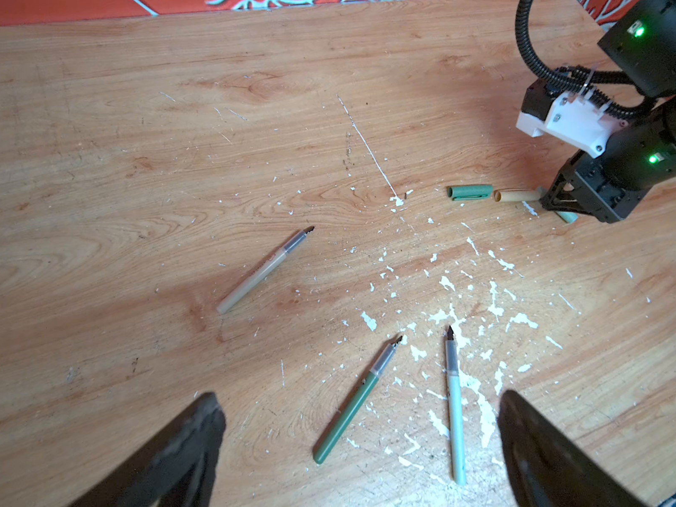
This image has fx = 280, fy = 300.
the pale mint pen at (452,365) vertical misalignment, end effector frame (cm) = down 13.2
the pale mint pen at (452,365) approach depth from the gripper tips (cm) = 13.3
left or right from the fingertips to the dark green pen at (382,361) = right
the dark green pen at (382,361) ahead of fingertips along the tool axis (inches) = 5.1
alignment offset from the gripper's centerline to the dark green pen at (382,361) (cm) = right 2.6, down 12.4
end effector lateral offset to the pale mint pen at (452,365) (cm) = right 9.4
